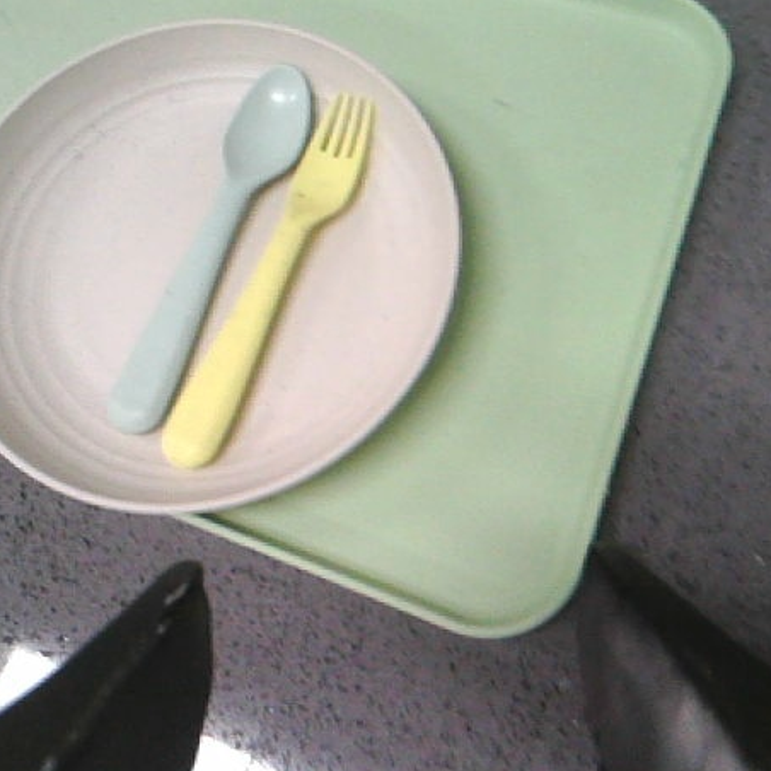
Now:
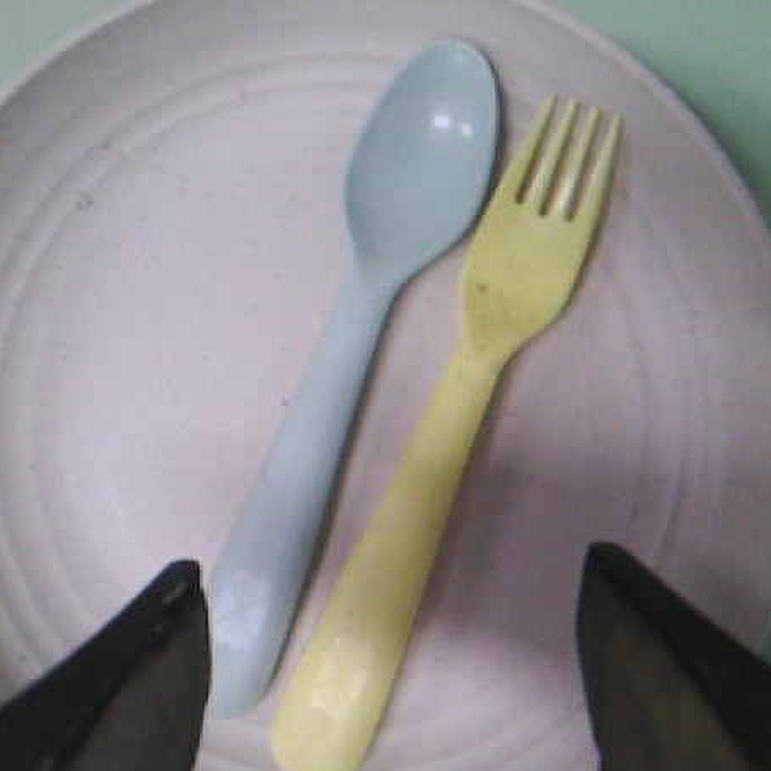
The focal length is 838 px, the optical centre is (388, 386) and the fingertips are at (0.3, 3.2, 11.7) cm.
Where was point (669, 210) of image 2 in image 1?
[405, 155]
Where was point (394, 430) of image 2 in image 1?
[244, 270]
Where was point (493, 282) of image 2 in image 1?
[307, 192]
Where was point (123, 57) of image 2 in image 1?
[106, 75]
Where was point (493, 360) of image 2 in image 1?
[302, 227]
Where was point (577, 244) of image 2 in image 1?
[353, 170]
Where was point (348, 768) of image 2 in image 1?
[209, 456]
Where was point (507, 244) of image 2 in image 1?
[315, 173]
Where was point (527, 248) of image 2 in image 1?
[326, 174]
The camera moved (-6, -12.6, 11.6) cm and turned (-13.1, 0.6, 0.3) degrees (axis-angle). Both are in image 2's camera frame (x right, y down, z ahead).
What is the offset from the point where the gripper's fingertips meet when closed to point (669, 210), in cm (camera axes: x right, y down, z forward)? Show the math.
Same point in image 1: (405, 155)
Lens distortion: small
Without the rotation = (405, 155) rotated by (13.1, -0.6, -0.3) degrees = (396, -69)
Disparity in y = -69 − 210 = -279 px
Pixels from centre = -69 − 386 = -455 px
Depth = (focal length × move down − pixels from centre × move ahead) / disparity = (838 × (-12.6) − (-455) × 11.6) / (-279) = (-10558.8 − (-5278)) / (-279) = -5280.8 / (-279) = 18.9 cm
Right of the camera = (x − centre x) × depth / focal length = (669 − 388) × 18.9 / 838 = 6.3 cm
Down from the camera = (y − centre y) × depth / focal length = (210 − 386) × 18.9 / 838 = -4.0 cm
Offset = (right, down, depth) − fingertips = (6.3, -4.0, 18.9) − (0.3, 3.2, 11.7) = (6.0, -7.2, 7.2) cm
If I closed now, would that point be between the fingertips? no
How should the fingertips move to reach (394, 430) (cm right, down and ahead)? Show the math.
Same point in image 1: (244, 270)
Lens distortion: small
Without the rotation = (244, 270) rotated by (13.1, -0.6, -0.3) degrees = (225, 65)
Disparity in y = 65 − 430 = -365 px
Pixels from centre = 65 − 386 = -321 px
Depth = (focal length × move down − pixels from centre × move ahead) / disparity = (838 × (-12.6) − (-321) × 11.6) / (-365) = (-10558.8 − (-3723.6)) / (-365) = -6835.2 / (-365) = 18.7 cm
Right of the camera = (x − centre x) × depth / focal length = (394 − 388) × 18.7 / 838 = 0.1 cm
Down from the camera = (y − centre y) × depth / focal length = (430 − 386) × 18.7 / 838 = 1.0 cm
Offset = (right, down, depth) − fingertips = (0.1, 1.0, 18.7) − (0.3, 3.2, 11.7) = (-0.2, -2.2, 7.0) cm
If I closed now, would that point be between the fingertips? no
